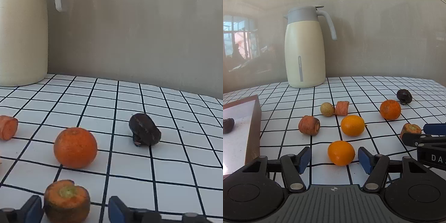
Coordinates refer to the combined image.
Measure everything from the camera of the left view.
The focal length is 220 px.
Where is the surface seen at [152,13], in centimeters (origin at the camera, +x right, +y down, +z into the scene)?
(9.6, -21.9, 46.3)

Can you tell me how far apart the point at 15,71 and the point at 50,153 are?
23.0 centimetres

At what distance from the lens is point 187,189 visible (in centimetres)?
20.7

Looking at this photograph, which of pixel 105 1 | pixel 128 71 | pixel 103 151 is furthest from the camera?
pixel 128 71

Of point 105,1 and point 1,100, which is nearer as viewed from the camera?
point 1,100

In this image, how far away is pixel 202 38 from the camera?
1.555 feet

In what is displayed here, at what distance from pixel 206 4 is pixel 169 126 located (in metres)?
0.323

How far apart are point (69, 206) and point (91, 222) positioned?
1.25 inches

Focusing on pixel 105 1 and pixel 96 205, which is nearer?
pixel 96 205

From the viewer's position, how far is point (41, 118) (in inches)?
11.89

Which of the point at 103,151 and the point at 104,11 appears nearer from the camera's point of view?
the point at 103,151

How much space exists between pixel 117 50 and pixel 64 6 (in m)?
0.164

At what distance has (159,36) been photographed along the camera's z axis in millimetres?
482

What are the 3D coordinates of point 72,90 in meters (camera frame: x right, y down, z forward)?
(-0.071, -0.040, 0.414)

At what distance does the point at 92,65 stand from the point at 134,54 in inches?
3.96

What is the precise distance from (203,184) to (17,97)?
315mm

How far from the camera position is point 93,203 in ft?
0.580

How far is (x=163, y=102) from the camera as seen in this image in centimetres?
41.8

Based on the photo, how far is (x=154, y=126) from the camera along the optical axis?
0.251 metres

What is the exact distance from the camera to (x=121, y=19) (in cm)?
47.3

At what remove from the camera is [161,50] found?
49.2 centimetres

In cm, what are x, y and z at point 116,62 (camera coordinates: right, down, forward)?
(1.4, -11.1, 51.1)

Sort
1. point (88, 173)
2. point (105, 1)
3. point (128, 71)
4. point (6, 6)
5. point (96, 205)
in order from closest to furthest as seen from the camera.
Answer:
1. point (96, 205)
2. point (88, 173)
3. point (6, 6)
4. point (105, 1)
5. point (128, 71)
